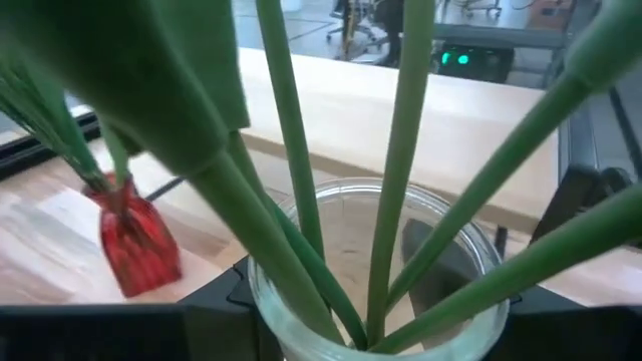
What's the vertical misalignment between the gripper heading and the red vase, seen in the wrist cam?
1: up 89 mm
2: down 89 mm
Answer:
2
Ignoring left-right and up-down, how far ahead of the fingers along the gripper's pointing direction is the red vase?
1: 147 mm
2: 298 mm
Answer:
1
Is the red vase leftward or rightward of the gripper?
1: right
2: left
Answer:
2
